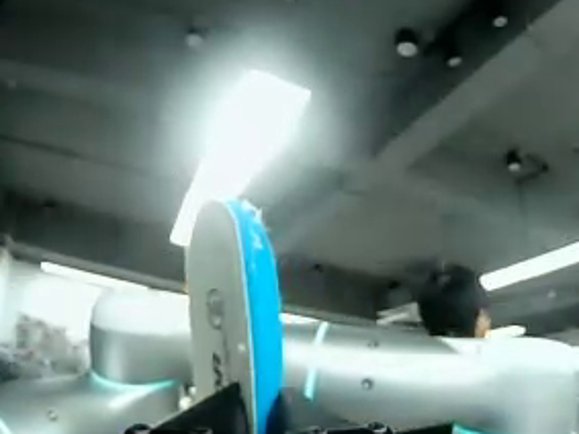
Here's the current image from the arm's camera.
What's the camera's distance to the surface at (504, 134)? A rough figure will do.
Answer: ~2.4 m
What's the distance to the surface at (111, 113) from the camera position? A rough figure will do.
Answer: ~2.6 m
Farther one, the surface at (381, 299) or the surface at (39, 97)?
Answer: the surface at (381, 299)
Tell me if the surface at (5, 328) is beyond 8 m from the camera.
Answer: no
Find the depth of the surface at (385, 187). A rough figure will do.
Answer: ~2.9 m
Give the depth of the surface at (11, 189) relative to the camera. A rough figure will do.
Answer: ~3.8 m
